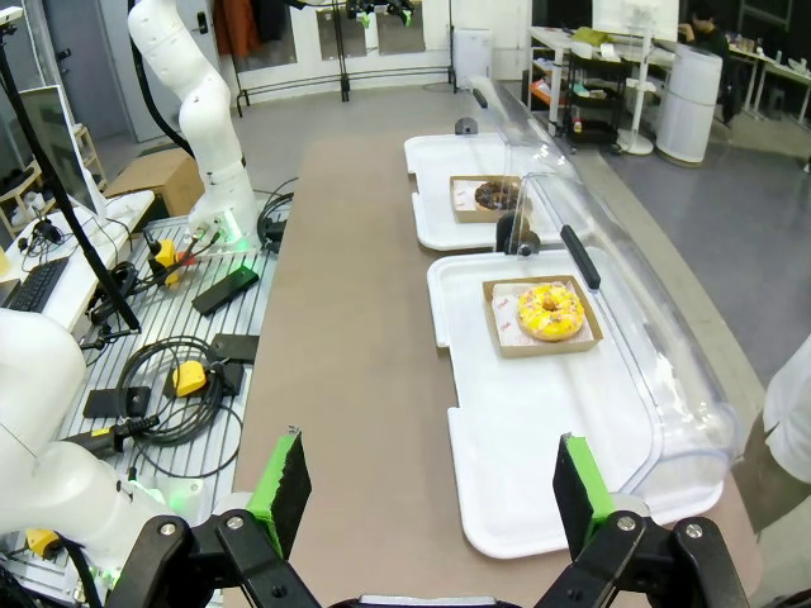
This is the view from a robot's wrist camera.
To keep the yellow donut in view, which half of the photo should you cover, the left or right? Answer in JSON. -> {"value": "left"}
Sliding the camera sideways to get the yellow donut out of the shot quickest, which way should it move, right or left? Answer in JSON. -> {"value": "left"}
